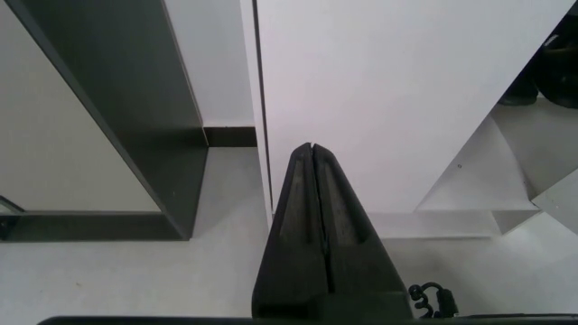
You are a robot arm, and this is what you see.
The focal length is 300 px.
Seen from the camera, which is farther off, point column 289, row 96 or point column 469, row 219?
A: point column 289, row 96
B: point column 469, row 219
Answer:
B
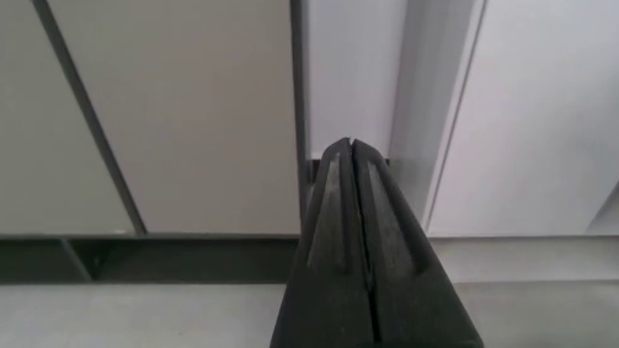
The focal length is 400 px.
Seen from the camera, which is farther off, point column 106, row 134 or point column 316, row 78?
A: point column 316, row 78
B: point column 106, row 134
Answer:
A
